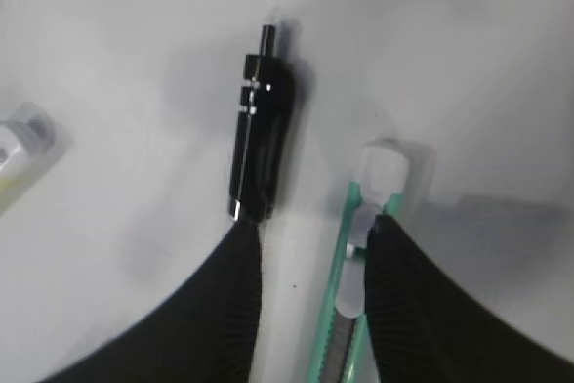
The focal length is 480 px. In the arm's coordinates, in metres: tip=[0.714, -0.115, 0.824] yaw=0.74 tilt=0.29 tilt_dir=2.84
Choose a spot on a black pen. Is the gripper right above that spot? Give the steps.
Black pen: at (259, 149)
Spot straight below the gripper: (321, 198)
Error right in the picture ≈ -0.018 m
Error up in the picture ≈ 0.016 m
Picture right, in the arm's axes = (cos(yaw), sin(yaw)) = (cos(0.74), sin(0.74)) = (0.738, 0.674)
Picture up, in the arm's axes = (-sin(yaw), cos(yaw)) = (-0.674, 0.738)
Move = error right · picture right + error up · picture up = -0.018 · (0.738, 0.674) + 0.016 · (-0.674, 0.738) = (-0.024, 0.000) m
Goal = tip + move = (0.714, -0.115) + (-0.024, 0.000) = (0.690, -0.115) m
Length of the move = √((-0.024)² + 0.000²) = 0.024 m
Lined up (within 0.02 m)? 0.024 ≥ 0.02, so no
